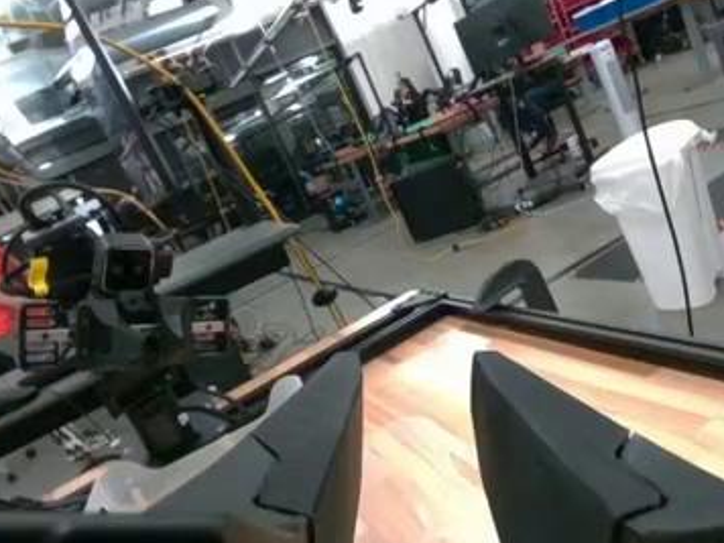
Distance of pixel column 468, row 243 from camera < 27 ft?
yes
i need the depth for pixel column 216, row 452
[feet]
Judging by eye, pixel column 216, row 452 is 2.3 ft from the camera.
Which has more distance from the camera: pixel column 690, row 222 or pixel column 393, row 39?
Of pixel column 393, row 39 and pixel column 690, row 222, the camera is farther from pixel column 393, row 39.
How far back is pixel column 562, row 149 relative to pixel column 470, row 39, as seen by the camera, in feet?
Relative to the camera, pixel column 562, row 149 is deeper than pixel column 470, row 39 by 2.4 ft.
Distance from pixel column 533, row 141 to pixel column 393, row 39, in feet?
The segment joining pixel column 393, row 39 and pixel column 533, row 141 has a length of 4.8 ft.
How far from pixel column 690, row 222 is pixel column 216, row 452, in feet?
distance from pixel column 216, row 452 to pixel column 690, row 222 is roughly 7.2 ft
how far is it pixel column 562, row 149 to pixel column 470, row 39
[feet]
The 3D distance between pixel column 562, row 149 and pixel column 470, row 39 comes to 4.2 ft.
